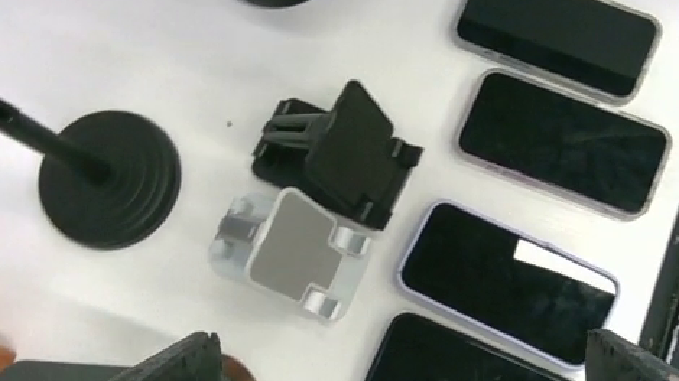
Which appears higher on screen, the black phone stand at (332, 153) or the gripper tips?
The black phone stand at (332, 153) is higher in the image.
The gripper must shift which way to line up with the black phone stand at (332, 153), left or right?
It's left for the black phone stand at (332, 153).
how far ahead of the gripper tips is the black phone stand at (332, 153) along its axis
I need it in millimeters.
225 millimeters.
